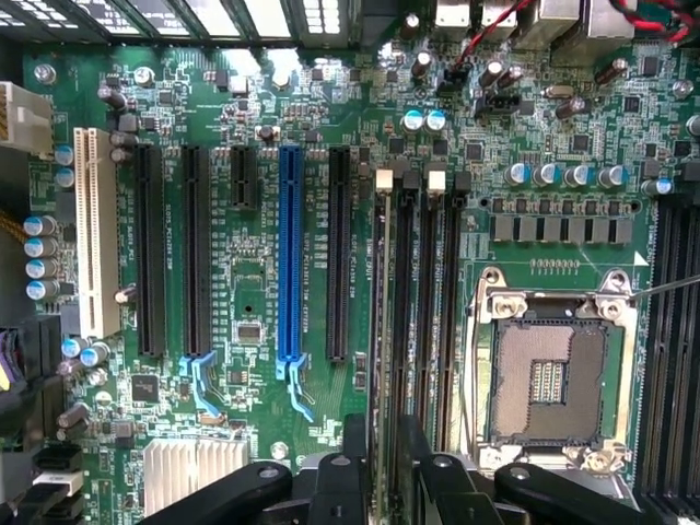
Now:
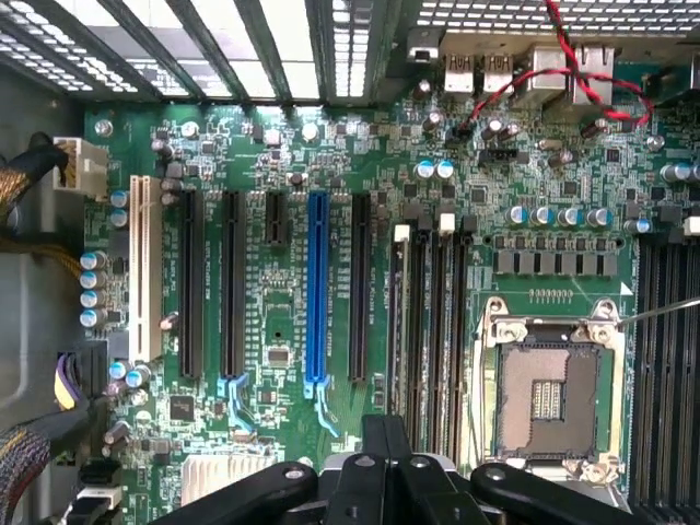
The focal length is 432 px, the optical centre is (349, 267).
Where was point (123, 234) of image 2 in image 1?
[70, 196]
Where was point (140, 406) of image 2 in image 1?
[99, 386]
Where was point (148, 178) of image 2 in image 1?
[94, 131]
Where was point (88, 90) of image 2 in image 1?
[19, 25]
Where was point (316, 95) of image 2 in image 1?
[287, 33]
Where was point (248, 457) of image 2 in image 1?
[218, 442]
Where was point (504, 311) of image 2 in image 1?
[502, 283]
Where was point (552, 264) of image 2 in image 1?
[558, 230]
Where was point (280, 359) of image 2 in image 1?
[251, 335]
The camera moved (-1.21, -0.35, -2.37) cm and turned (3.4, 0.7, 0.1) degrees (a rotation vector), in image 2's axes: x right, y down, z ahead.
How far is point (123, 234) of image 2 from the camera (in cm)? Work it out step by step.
Match in image 1: (70, 196)
Lens distortion: small
Without the rotation = (70, 196) rotated by (-3.4, -0.7, -0.1) degrees = (65, 222)
Disparity in x = 65 − 123 = -58 px
Pixels from centre = 65 − 349 = -284 px
Depth = (focal length × move right − pixels from centre × move ahead) ÷ disparity = (432 × (-1.21) − (-284) × (-2.37)) ÷ (-58) = (-522.72 − 673.08) ÷ (-58) = -1195.8 ÷ (-58) = 20.6 cm
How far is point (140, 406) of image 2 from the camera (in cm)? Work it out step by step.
Match in image 1: (99, 386)
Lens distortion: small
Without the rotation = (99, 386) rotated by (-3.4, -0.7, -0.1) degrees = (87, 416)
Disparity in x = 87 − 140 = -53 px
Pixels from centre = 87 − 349 = -262 px
Depth = (focal length × move right − pixels from centre × move ahead) ÷ disparity = (432 × (-1.21) − (-262) × (-2.37)) ÷ (-53) = (-522.72 − 620.94) ÷ (-53) = -1143.66 ÷ (-53) = 21.6 cm
